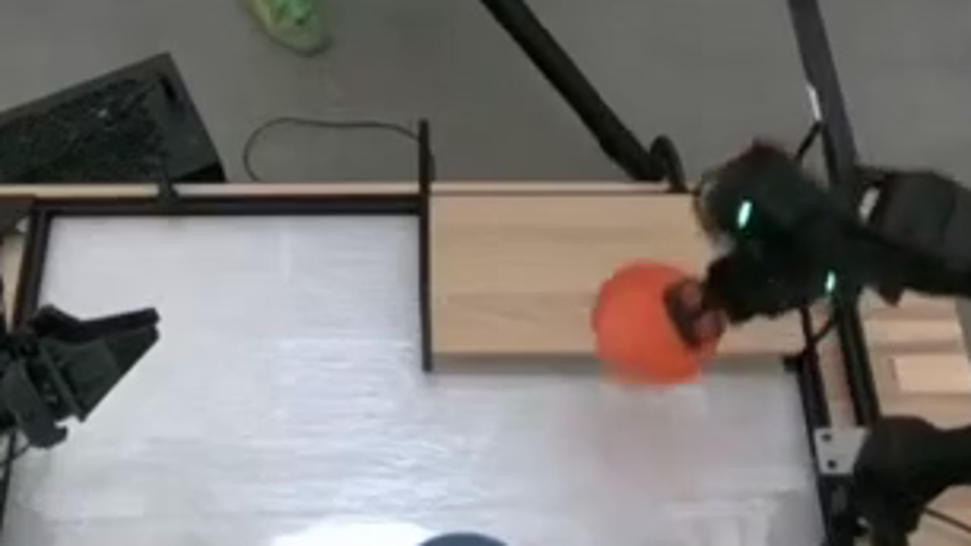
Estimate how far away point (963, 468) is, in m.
0.85
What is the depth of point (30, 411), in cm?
63.0
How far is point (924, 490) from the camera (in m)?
0.89
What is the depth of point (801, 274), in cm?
75.6
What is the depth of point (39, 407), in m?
0.63
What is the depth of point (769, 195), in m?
0.72
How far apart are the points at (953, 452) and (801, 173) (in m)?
0.32
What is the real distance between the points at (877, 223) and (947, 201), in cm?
4.7
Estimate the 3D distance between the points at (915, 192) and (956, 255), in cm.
5.1
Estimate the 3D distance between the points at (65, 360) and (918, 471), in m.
0.71
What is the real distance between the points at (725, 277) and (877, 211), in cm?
16.8
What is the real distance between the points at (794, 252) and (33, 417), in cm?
55.4
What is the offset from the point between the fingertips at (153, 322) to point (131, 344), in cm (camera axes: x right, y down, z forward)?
-0.7, 1.6, -3.3
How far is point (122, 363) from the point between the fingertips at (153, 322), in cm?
4.7
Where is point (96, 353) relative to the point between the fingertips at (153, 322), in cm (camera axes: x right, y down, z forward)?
-2.9, 2.2, -4.1
